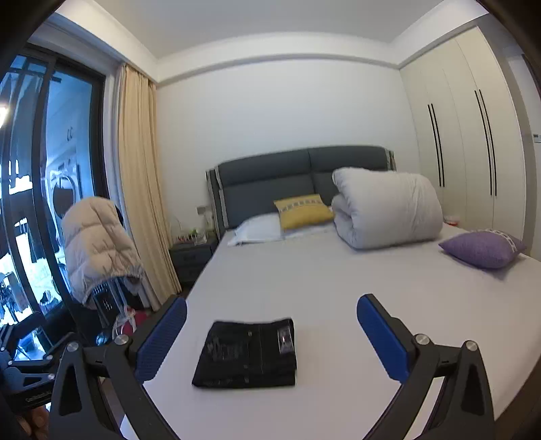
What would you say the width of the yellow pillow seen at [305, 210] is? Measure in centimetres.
39.0 centimetres

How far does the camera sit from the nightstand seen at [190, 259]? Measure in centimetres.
194.7 centimetres

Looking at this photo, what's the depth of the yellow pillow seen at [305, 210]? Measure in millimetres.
1578 millimetres

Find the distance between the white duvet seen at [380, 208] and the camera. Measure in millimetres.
960 millimetres

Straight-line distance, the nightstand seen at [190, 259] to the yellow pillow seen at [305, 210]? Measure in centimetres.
120.9 centimetres

